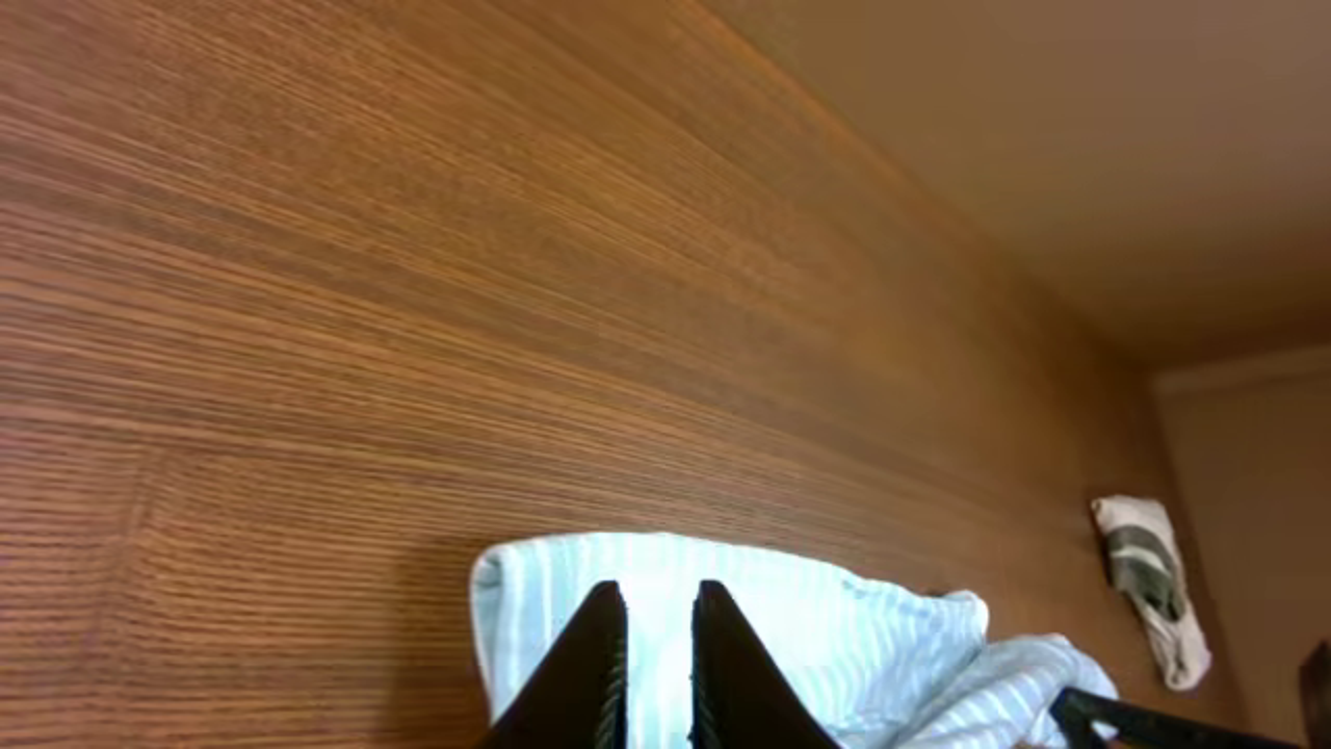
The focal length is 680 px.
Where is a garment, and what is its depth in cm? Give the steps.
Position in the image: (1134, 527)
Edge pixels: (1124, 498), (1183, 689)
Span in the image = √((1183 − 1124)² + (689 − 498)²) = 200 px
Physical span ≈ 15.0 cm
Depth = focal length × physical span / span in the image = 680 × 15.0 / 200 = 51.0 cm
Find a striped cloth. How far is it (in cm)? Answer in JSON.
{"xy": [903, 683], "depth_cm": 29.2}
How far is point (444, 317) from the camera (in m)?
0.207
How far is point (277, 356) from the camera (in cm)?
17.3
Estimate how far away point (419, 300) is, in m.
0.203
